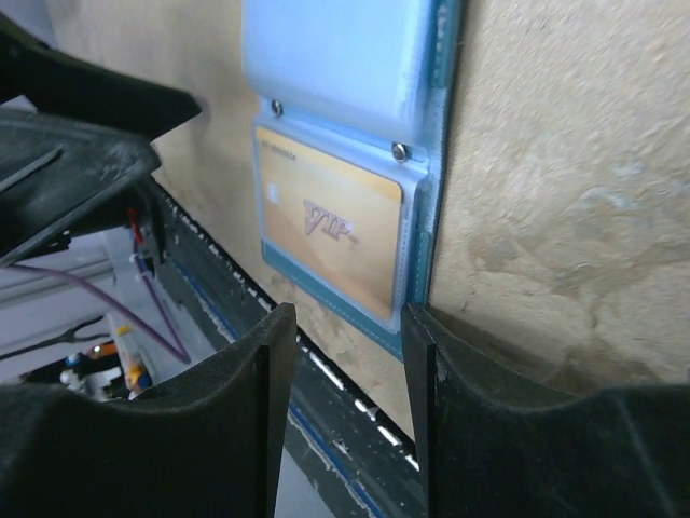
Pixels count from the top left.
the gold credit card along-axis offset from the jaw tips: 3.4 cm.
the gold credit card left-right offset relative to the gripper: Left 0.7 cm.
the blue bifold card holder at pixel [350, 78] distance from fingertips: 7.5 cm.
